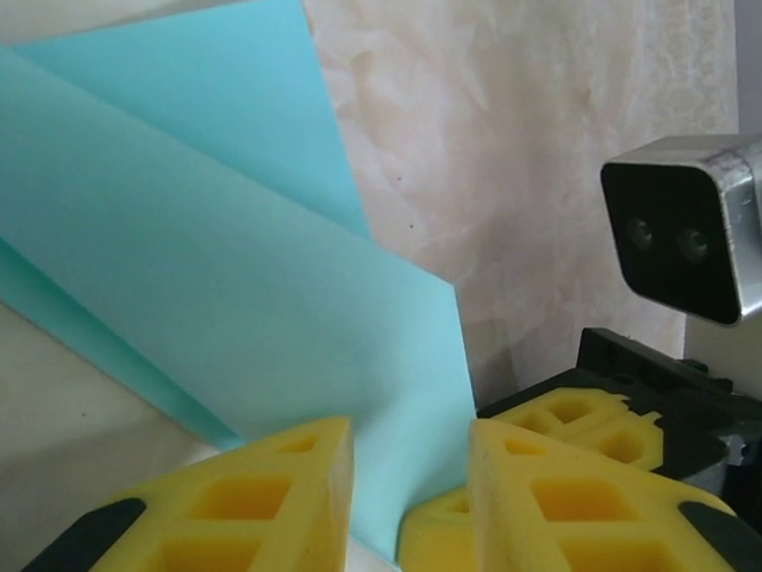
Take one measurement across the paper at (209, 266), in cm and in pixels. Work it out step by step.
True span ≈ 3.2 cm
Edge pixels: (139, 350), (272, 192)
Span in pixels = √((272 - 139)² + (350 - 192)²) = 207 px
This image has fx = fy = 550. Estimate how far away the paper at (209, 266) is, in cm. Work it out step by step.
Distance = focal length × true span / span in pixels = 550 × 3.2 / 207 = 8.5 cm
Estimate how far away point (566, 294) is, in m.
0.213
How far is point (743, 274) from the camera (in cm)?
11.4
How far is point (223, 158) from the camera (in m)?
0.098
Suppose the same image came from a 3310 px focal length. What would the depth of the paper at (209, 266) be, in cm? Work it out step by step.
Distance = focal length × true span / span in pixels = 3310 × 3.2 / 207 = 51.2 cm
